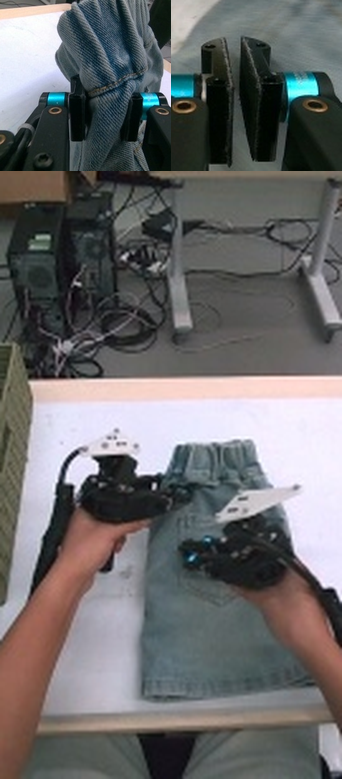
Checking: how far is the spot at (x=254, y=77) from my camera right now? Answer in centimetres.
About 9.4 centimeters
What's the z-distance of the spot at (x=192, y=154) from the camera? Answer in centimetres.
About 5.6 centimeters
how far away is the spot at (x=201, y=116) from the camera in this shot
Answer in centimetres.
About 7.0 centimeters
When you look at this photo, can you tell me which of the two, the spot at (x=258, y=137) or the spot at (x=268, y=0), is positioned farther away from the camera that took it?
The spot at (x=268, y=0)
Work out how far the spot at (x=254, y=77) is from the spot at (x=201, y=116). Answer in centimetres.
About 2.9 centimeters
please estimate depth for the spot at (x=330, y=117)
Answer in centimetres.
About 7.4 centimeters
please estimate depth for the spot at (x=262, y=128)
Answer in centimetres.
About 9.1 centimeters
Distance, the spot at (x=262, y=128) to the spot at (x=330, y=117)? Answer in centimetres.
About 2.4 centimeters
